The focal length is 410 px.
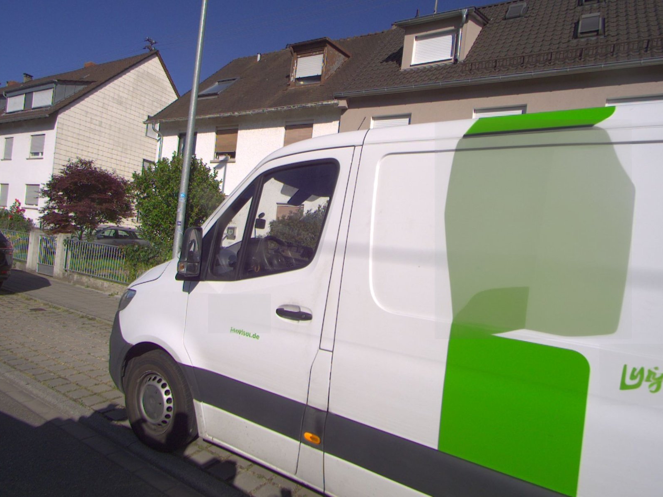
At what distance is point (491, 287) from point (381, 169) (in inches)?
31.3

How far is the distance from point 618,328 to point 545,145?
2.50 ft

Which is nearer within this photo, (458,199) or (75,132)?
(458,199)

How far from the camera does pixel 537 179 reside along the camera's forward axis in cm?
183

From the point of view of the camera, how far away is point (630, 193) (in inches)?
65.6

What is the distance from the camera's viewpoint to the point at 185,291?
2705 millimetres

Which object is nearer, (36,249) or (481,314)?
(481,314)

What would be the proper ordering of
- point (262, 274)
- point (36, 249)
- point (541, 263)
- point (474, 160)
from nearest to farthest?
point (474, 160)
point (541, 263)
point (262, 274)
point (36, 249)

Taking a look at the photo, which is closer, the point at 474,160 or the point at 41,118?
the point at 474,160

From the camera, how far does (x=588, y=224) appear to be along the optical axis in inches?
67.6

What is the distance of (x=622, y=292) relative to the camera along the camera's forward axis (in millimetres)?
1614

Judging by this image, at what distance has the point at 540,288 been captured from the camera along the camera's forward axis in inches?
69.7

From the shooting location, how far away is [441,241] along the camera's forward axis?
2000 mm

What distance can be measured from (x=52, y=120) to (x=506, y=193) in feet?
86.7

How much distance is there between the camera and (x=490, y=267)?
185cm

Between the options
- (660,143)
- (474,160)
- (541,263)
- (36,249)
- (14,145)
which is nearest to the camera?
(660,143)

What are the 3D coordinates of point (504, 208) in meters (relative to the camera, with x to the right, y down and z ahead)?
(0.76, -0.17, 1.86)

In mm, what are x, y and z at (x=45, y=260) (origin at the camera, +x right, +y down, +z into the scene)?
(-7654, 314, 10528)

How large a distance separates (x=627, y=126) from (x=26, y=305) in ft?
27.3

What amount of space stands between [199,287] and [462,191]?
172cm

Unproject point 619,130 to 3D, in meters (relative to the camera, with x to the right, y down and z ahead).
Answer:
(1.14, -0.45, 1.70)

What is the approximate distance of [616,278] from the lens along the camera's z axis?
165 centimetres

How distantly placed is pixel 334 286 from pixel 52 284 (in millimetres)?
9649
